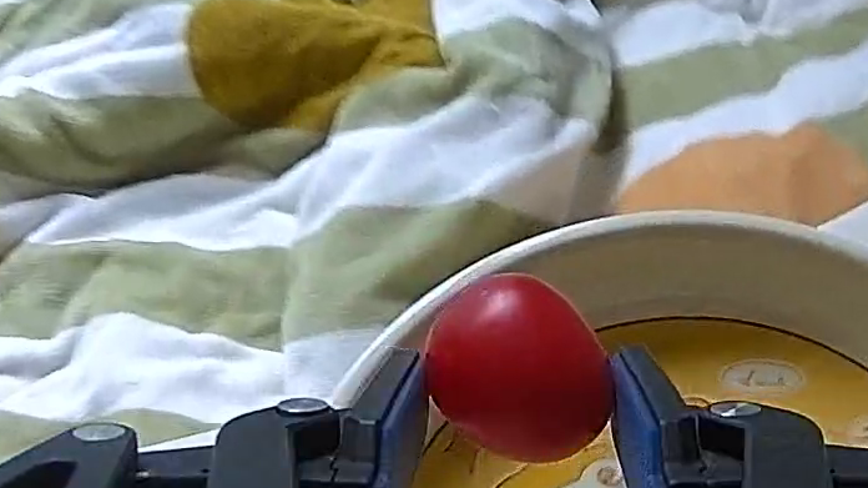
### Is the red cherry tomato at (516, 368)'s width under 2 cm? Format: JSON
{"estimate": false}

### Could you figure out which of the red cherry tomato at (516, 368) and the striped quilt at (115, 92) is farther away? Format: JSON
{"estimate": "striped quilt"}

